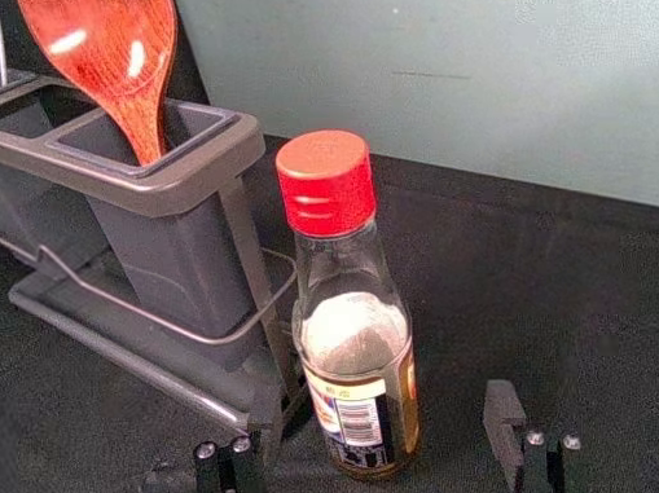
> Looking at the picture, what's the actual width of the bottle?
It measures about 4.1 centimetres.
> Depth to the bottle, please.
Approximately 18.8 centimetres.
